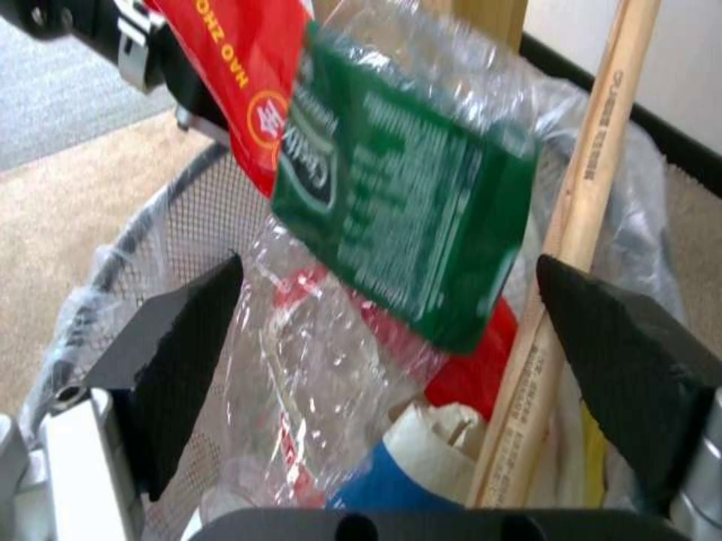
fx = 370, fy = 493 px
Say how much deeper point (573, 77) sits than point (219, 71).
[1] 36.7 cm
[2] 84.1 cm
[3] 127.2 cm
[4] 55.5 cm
[2]
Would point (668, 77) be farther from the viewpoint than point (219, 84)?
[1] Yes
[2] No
[1]
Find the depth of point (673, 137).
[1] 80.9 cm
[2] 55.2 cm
[1]
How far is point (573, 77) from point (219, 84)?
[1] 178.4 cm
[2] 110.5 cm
[2]
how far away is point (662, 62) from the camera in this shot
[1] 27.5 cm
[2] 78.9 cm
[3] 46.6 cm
[2]
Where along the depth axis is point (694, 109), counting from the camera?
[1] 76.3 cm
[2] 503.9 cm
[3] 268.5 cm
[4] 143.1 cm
[1]
